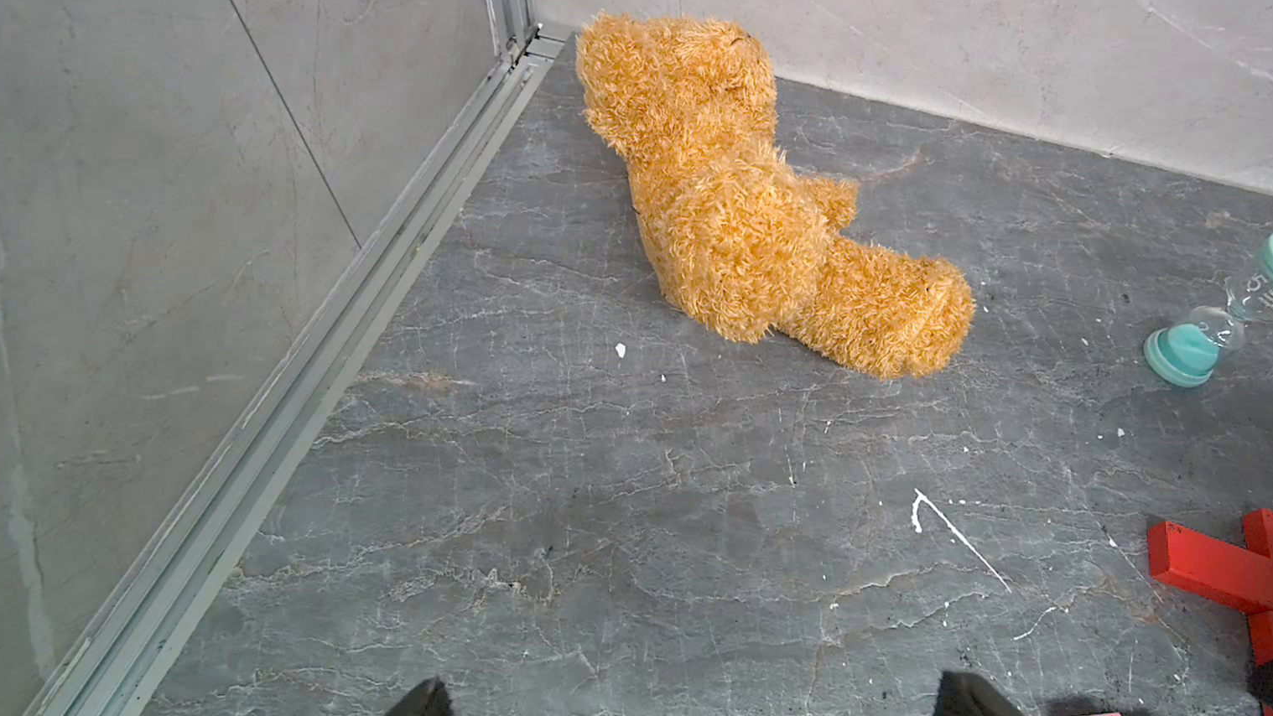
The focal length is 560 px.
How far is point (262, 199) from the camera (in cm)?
34.5
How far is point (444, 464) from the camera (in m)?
0.31
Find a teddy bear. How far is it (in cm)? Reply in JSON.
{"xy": [755, 258], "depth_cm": 21.8}
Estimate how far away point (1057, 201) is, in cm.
46.9
